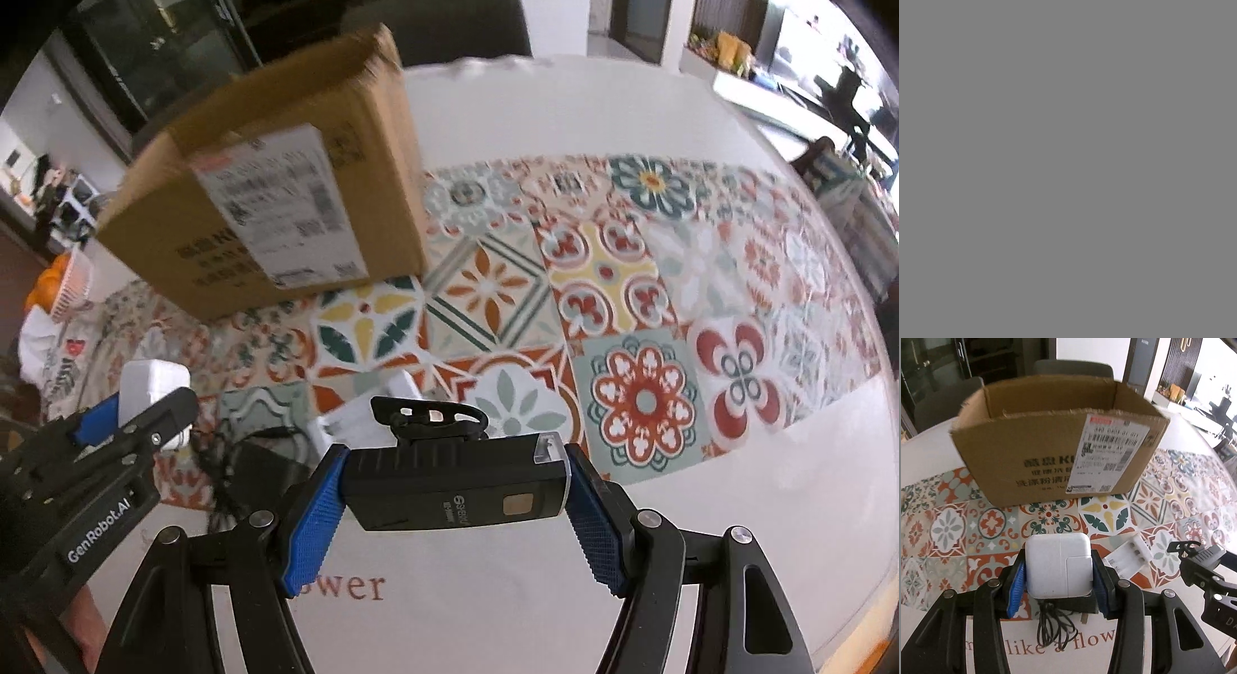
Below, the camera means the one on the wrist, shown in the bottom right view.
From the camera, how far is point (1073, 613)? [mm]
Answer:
~176 mm.
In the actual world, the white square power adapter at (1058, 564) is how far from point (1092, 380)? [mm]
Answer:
~272 mm.
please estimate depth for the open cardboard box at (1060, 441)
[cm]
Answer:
~14.6 cm.
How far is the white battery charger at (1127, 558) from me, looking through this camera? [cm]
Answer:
~20.5 cm.
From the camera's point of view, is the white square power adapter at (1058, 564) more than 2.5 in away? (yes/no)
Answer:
Yes.
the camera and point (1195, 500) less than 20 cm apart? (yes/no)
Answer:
No.
